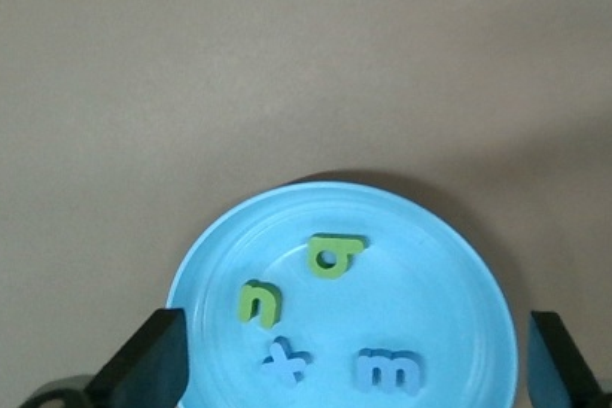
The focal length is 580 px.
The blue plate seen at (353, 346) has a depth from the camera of 34.2 centimetres.
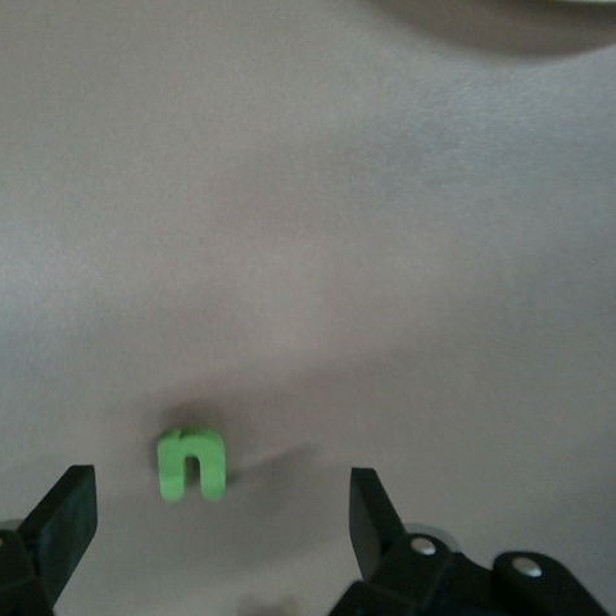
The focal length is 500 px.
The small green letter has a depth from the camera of 17.1 centimetres.
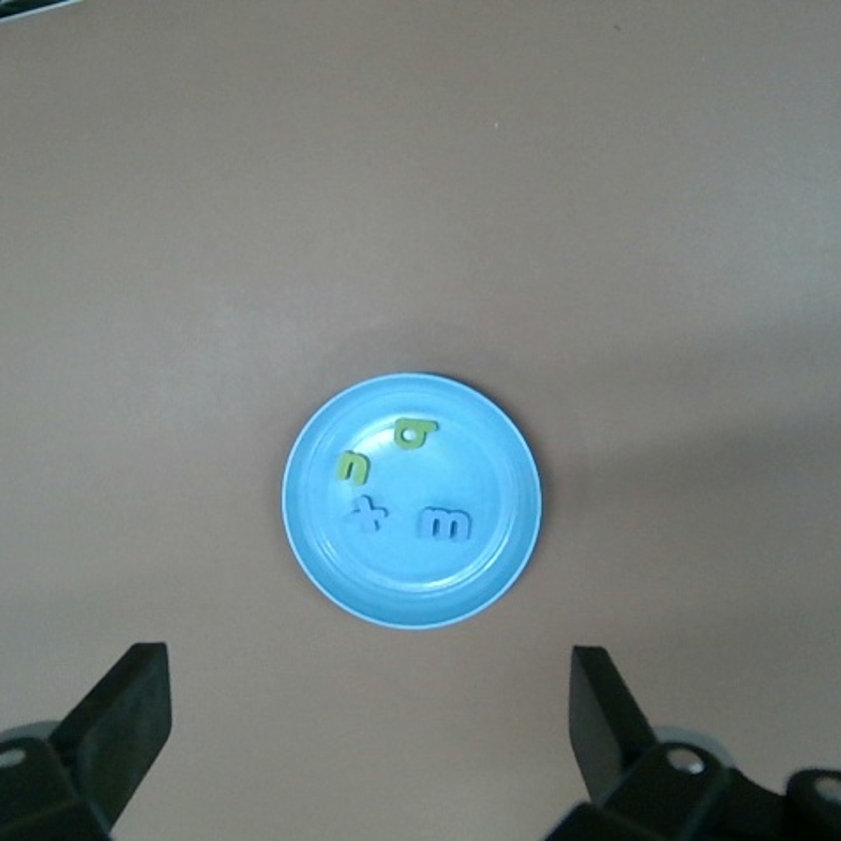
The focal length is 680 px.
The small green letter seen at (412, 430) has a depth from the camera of 53.7 centimetres.
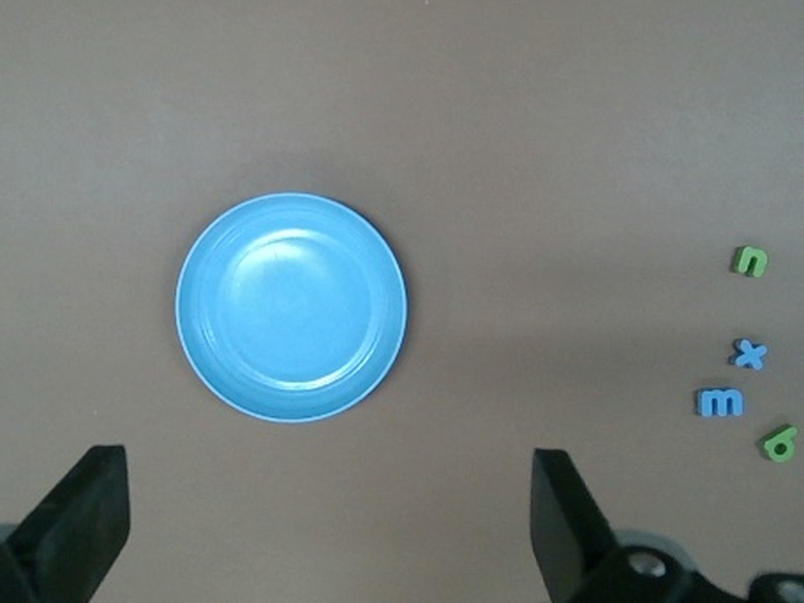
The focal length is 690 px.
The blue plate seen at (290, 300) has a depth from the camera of 61.0 centimetres.
